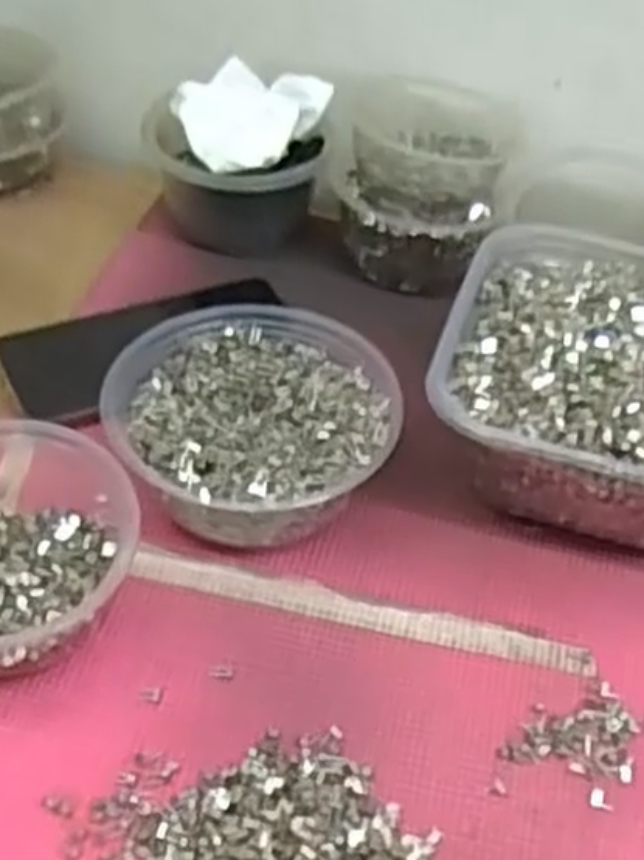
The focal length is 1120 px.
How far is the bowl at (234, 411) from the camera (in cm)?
54.6
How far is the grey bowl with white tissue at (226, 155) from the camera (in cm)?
68.2
